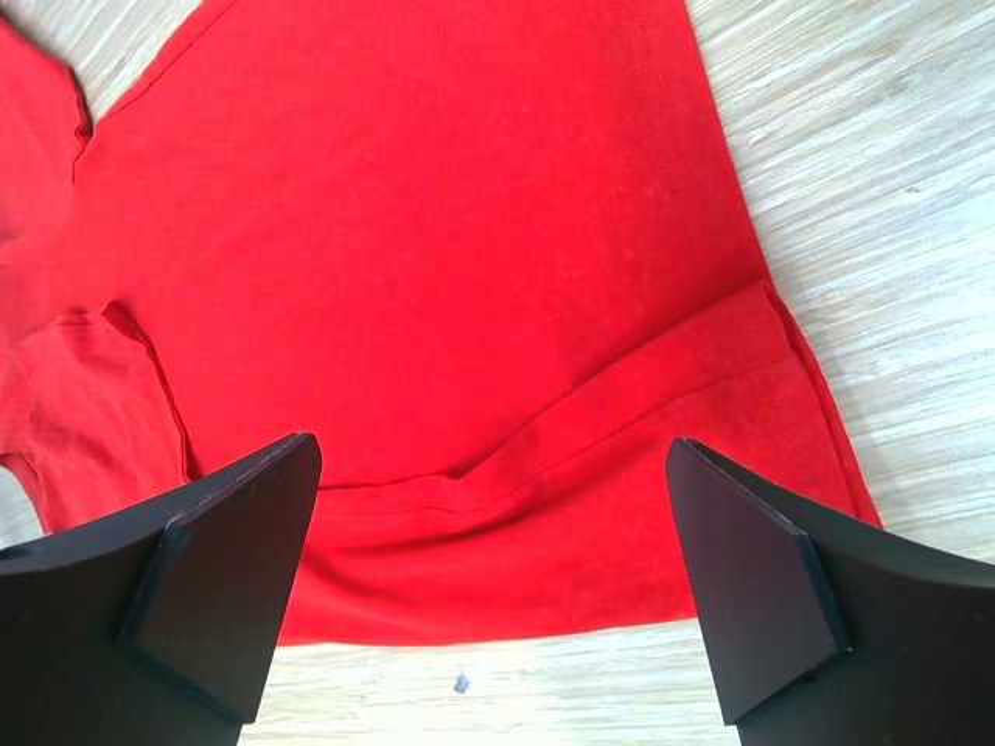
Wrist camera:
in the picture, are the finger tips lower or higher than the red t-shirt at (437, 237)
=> Lower.
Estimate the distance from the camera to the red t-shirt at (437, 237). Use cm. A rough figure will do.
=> 28 centimetres.
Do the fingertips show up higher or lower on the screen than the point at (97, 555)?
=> Higher.
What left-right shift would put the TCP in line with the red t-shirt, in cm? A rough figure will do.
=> 3 centimetres left.
